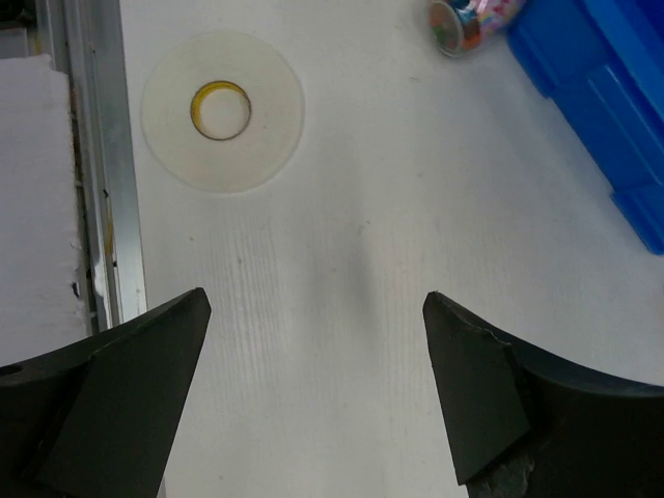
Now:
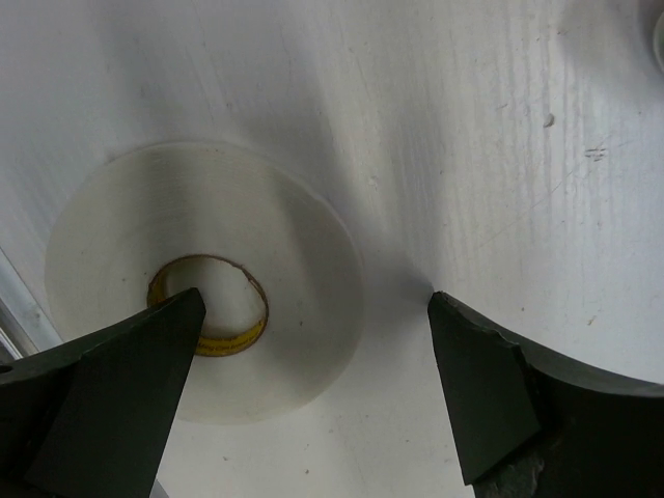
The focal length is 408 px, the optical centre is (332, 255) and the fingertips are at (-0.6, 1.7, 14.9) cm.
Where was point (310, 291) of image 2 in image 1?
[273, 109]
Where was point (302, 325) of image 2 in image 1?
[265, 128]
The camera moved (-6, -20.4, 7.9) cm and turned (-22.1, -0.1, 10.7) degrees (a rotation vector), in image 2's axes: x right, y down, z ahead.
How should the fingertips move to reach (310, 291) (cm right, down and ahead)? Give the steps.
In image 1: (273, 109)
Lens distortion: small
With the camera's turn undone = (273, 109) rotated by (22.1, 0.1, -10.7) degrees = (209, -89)
Parallax in y = -89 − 291 = -380 px
Pixels from centre = -89 − 255 = -344 px
Depth = (focal length × move down − pixels from centre × move ahead) ÷ parallax = (408 × (-20.4) − (-344) × 7.9) ÷ (-380) = (-8323.2 − (-2717.6)) ÷ (-380) = -5605.6 ÷ (-380) = 14.8 cm
Right of the camera = (x − centre x) × depth ÷ focal length = (310 − 332) × 14.8 ÷ 408 = -0.8 cm
Down from the camera = (y − centre y) × depth ÷ focal length = (291 − 255) × 14.8 ÷ 408 = 1.3 cm
Offset = (right, down, depth) − fingertips = (-0.8, 1.3, 14.8) − (-0.6, 1.7, 14.9) = (-0.2, -0.4, -0.1) cm
Between the fingers? yes
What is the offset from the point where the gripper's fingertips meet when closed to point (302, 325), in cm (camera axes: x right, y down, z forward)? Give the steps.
In image 1: (265, 128)
Lens distortion: small
With the camera's turn undone = (265, 128) rotated by (22.1, 0.1, -10.7) degrees = (206, -59)
Parallax in y = -59 − 325 = -384 px
Pixels from centre = -59 − 255 = -314 px
Depth = (focal length × move down − pixels from centre × move ahead) ÷ parallax = (408 × (-20.4) − (-314) × 7.9) ÷ (-384) = (-8323.2 − (-2480.6)) ÷ (-384) = -5842.6 ÷ (-384) = 15.2 cm
Right of the camera = (x − centre x) × depth ÷ focal length = (302 − 332) × 15.2 ÷ 408 = -1.1 cm
Down from the camera = (y − centre y) × depth ÷ focal length = (325 − 255) × 15.2 ÷ 408 = 2.6 cm
Offset = (right, down, depth) − fingertips = (-1.1, 2.6, 15.2) − (-0.6, 1.7, 14.9) = (-0.5, 0.9, 0.3) cm
Between the fingers? yes
